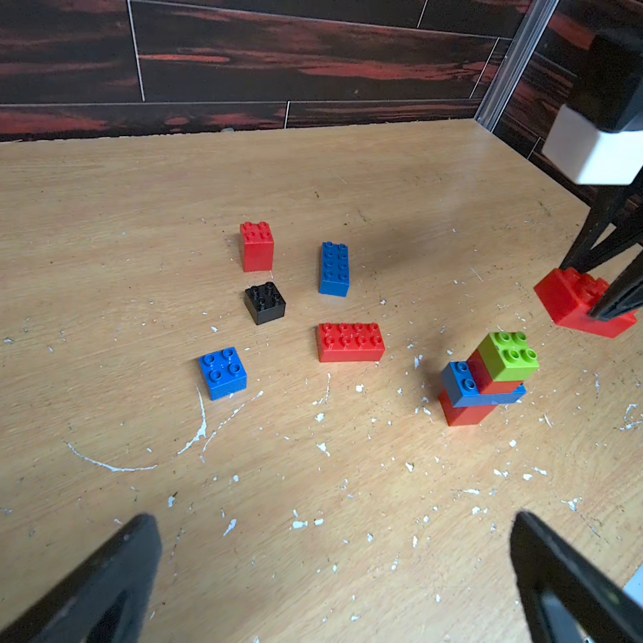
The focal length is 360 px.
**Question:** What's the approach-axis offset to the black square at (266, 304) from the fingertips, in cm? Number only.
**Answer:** 26.4

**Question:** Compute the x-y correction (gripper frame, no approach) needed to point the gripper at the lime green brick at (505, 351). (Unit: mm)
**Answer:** right by 139 / down by 55

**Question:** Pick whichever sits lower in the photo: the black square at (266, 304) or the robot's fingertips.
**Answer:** The robot's fingertips.

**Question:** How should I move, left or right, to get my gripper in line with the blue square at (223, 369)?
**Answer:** left

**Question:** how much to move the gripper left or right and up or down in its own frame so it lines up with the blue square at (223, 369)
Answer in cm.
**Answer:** left by 8.5 / down by 8.2

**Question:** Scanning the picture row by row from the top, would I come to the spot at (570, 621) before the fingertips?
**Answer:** Nope.

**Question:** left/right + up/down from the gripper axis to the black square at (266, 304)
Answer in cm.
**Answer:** left by 5.7 / down by 5.7

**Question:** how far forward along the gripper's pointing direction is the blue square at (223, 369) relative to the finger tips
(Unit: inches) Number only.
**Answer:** 7.6

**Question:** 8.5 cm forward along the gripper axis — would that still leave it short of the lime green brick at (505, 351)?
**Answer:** Yep.

